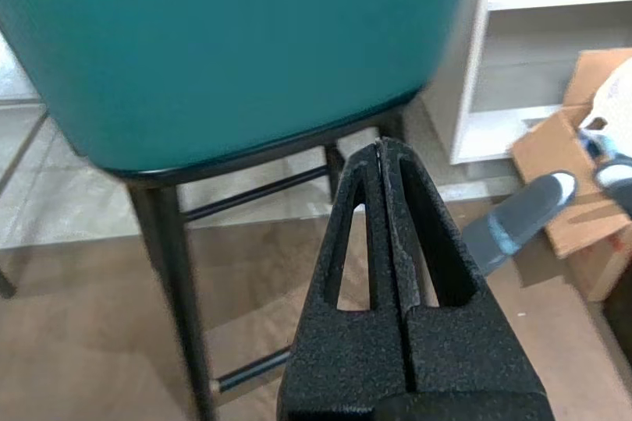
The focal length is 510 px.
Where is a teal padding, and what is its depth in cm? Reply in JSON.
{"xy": [221, 19], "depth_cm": 33.2}
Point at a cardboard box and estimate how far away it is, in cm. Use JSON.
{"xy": [596, 237], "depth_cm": 82.6}
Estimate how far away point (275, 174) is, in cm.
123.3
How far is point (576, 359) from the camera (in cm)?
87.8
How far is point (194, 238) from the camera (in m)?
1.098
